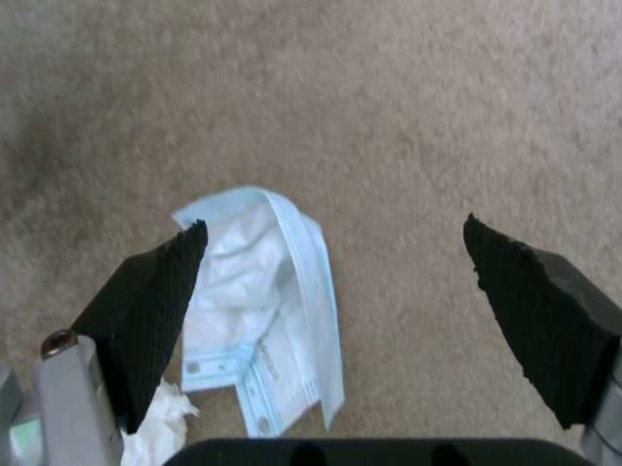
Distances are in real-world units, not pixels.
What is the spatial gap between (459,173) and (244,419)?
0.175m

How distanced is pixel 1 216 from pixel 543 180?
383 mm

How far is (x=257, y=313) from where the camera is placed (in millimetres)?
190

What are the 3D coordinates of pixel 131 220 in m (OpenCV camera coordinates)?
(-0.129, -0.007, 0.225)

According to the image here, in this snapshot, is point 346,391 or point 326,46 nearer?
point 346,391

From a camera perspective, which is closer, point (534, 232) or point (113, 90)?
point (534, 232)

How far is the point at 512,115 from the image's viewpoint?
0.203 meters

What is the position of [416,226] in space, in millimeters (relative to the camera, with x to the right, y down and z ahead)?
(66, -4, 199)

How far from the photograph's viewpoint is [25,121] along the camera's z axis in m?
0.252

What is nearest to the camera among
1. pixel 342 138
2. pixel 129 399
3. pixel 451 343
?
pixel 129 399

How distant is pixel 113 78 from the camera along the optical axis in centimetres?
24.8

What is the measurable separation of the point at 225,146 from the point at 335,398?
14.7 centimetres

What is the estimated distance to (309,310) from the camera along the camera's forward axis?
0.541 feet

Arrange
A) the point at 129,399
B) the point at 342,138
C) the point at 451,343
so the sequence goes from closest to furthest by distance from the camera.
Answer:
the point at 129,399
the point at 451,343
the point at 342,138

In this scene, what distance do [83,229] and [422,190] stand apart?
0.786 feet

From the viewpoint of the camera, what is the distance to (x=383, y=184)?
207mm

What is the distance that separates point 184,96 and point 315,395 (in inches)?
7.29

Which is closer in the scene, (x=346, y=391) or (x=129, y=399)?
(x=129, y=399)

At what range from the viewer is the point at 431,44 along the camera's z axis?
0.715 feet

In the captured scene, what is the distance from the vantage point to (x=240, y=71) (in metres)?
0.235

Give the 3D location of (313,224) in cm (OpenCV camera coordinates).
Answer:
(0.2, -0.4, 18.7)

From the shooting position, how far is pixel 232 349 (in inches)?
7.54

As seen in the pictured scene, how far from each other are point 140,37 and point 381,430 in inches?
10.96
